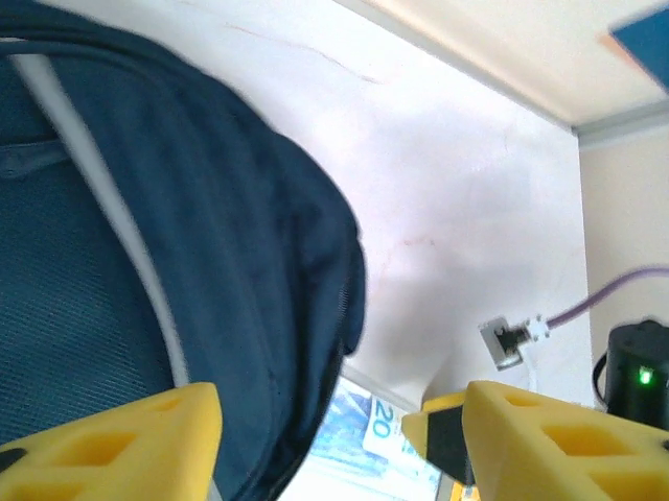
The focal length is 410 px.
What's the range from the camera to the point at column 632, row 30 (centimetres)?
49.0 centimetres.
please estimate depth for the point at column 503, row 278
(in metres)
0.535 metres.
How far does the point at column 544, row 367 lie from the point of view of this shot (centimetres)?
58.1 centimetres.
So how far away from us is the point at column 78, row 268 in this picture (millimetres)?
164 millimetres.
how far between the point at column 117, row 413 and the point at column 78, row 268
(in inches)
4.4 inches.
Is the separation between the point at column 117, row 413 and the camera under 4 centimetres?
Nope.
